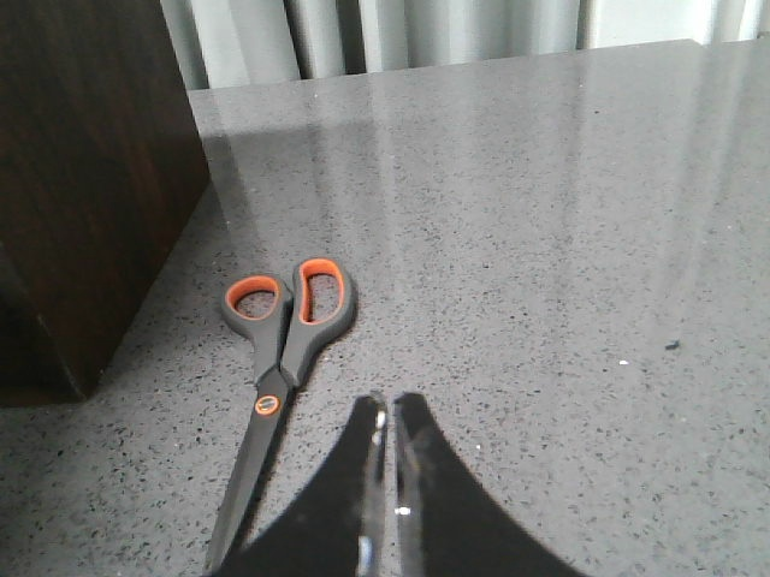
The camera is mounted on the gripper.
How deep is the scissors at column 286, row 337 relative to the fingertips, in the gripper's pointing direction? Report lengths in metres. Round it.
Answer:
The scissors at column 286, row 337: 0.19 metres.
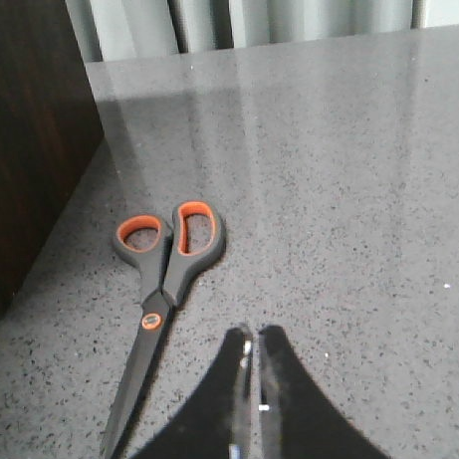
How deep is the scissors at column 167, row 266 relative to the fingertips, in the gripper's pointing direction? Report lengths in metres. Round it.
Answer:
The scissors at column 167, row 266: 0.19 metres.
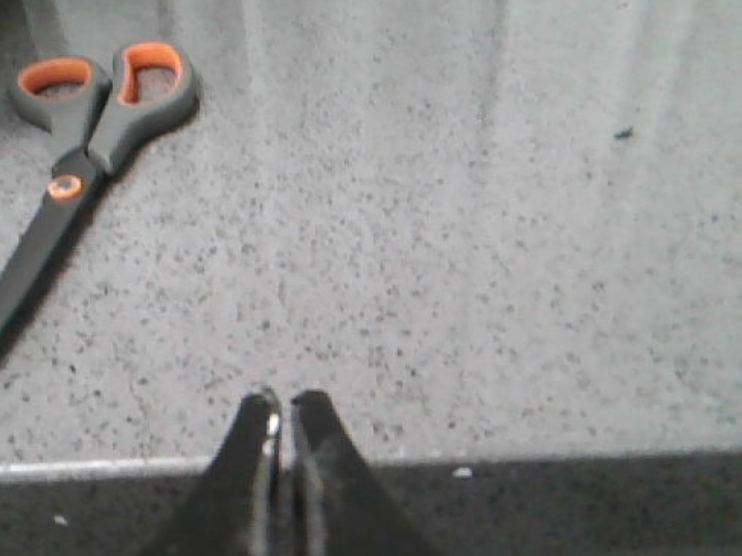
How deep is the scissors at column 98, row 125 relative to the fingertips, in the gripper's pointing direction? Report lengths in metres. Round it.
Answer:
The scissors at column 98, row 125: 0.18 metres.
